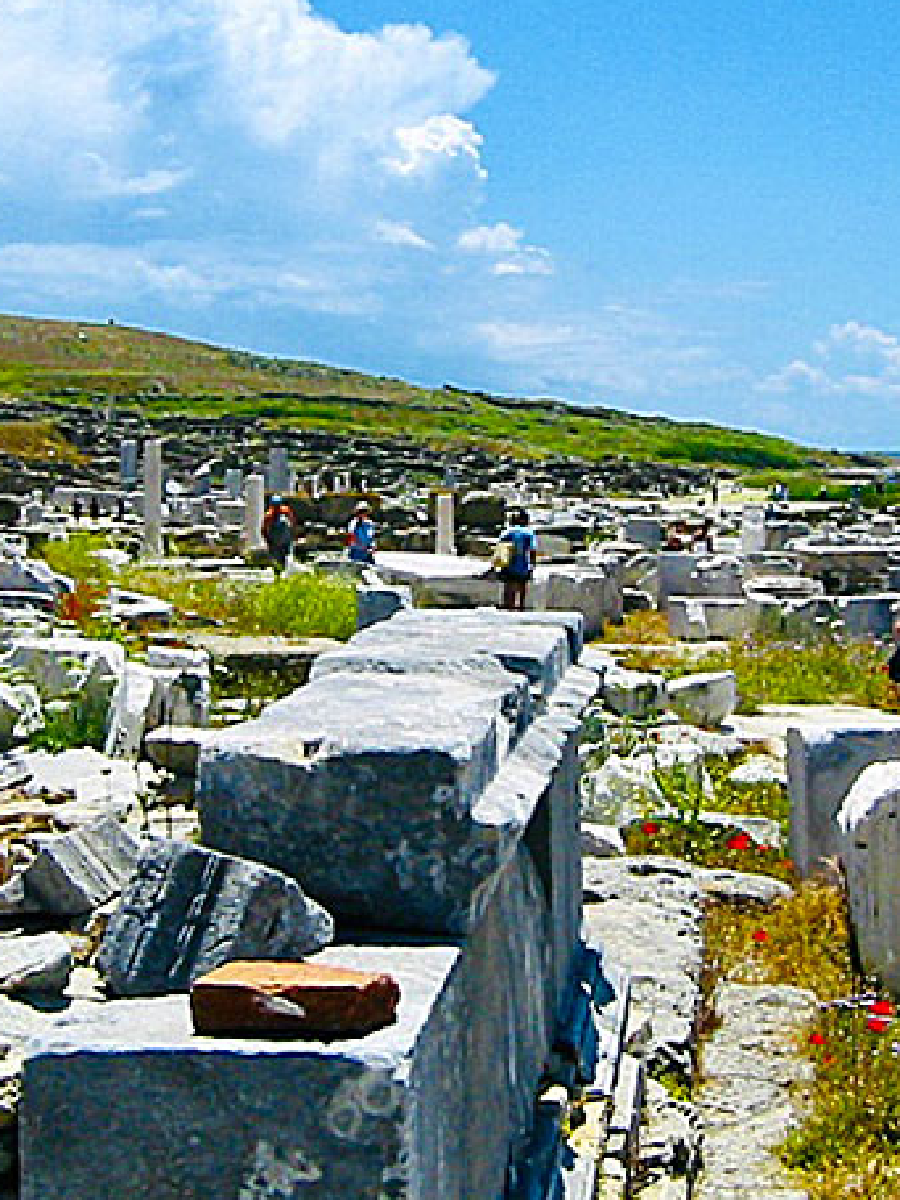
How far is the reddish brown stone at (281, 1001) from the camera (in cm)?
287.7
